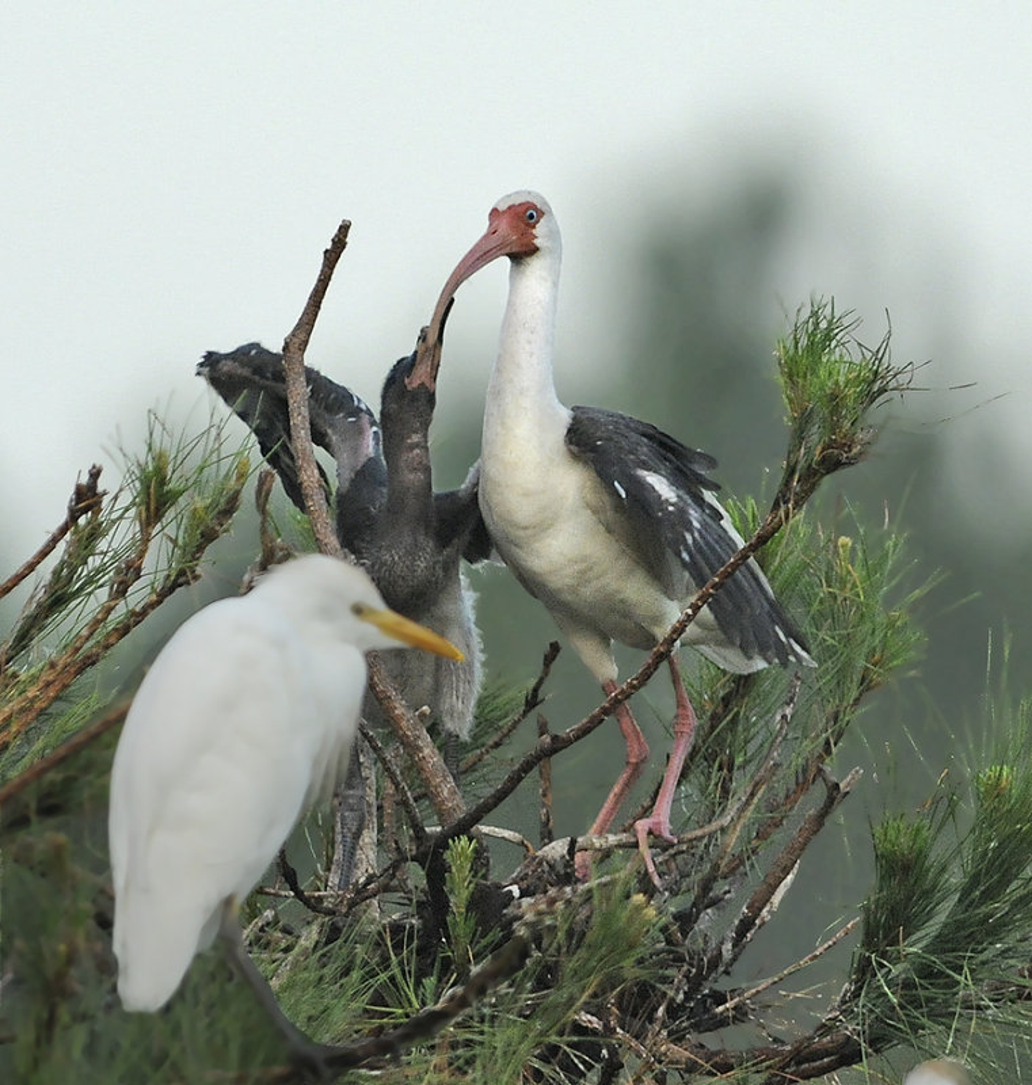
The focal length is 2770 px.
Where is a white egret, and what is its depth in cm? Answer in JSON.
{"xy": [235, 762], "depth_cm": 170.7}
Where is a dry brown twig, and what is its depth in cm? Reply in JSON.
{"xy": [332, 545], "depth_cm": 241.7}
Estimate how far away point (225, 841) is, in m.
1.700
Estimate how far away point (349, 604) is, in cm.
171.7
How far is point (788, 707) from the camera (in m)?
2.670
